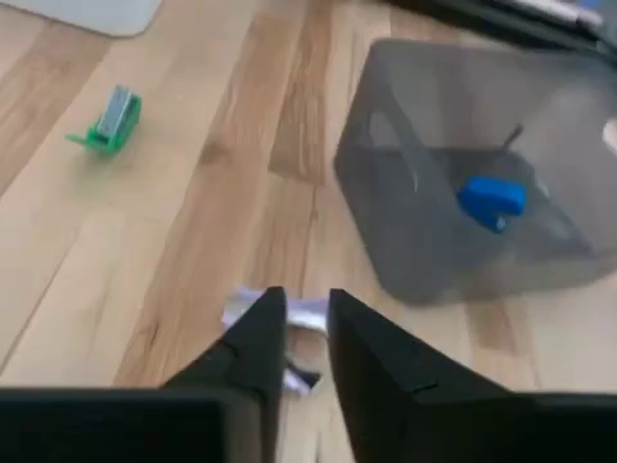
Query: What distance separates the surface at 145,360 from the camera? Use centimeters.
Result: 18.0 cm
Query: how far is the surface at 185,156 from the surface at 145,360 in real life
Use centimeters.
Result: 12.9 cm
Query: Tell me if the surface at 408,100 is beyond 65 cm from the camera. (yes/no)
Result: no
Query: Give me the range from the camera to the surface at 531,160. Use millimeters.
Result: 352 mm
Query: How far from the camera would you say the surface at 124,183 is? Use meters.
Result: 0.230 m
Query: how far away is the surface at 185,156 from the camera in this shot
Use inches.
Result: 10.1 in
